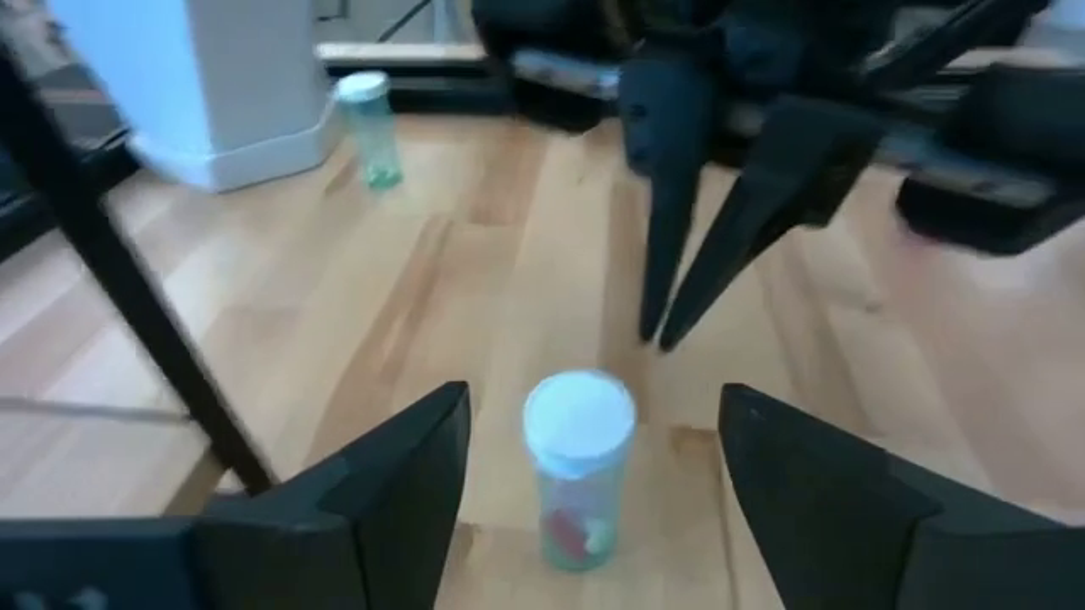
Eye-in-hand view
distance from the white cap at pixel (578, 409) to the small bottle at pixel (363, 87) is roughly two hundred fifty-four millimetres
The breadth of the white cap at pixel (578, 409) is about twenty-six millimetres.
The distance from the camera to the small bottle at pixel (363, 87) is three hundred five millimetres.
